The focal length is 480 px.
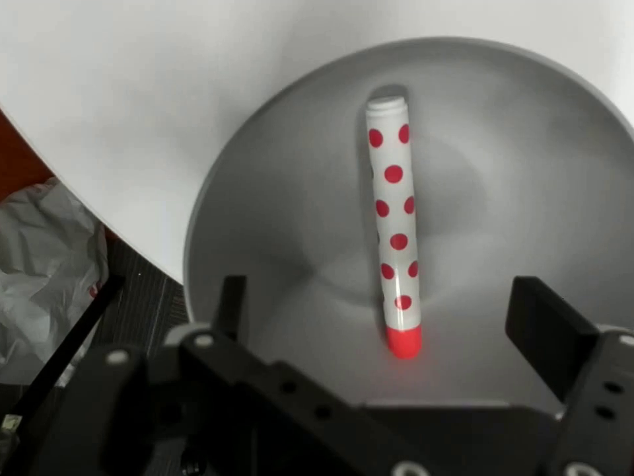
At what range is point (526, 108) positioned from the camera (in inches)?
7.43

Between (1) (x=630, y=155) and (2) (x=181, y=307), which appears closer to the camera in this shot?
(1) (x=630, y=155)

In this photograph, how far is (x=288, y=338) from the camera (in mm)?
218

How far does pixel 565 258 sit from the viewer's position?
0.732 feet

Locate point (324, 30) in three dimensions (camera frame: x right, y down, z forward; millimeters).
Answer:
(3, -87, 204)

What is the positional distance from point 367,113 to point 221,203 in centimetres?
7.3

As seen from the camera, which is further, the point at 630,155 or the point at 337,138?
the point at 337,138

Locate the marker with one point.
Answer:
(397, 232)

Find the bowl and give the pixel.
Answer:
(553, 165)

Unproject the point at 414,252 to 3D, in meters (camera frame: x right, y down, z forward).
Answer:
(0.044, 0.006, 0.224)

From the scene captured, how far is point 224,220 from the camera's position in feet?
0.571

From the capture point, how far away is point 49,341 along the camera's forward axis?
866 mm

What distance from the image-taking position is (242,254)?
0.634ft

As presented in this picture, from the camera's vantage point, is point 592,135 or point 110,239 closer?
point 592,135

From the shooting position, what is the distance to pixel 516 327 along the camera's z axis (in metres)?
0.159

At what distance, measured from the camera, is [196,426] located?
11.5 cm

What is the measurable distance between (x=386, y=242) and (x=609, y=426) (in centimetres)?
13.8

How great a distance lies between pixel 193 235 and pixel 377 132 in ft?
0.284

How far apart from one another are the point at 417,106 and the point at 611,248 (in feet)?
0.316
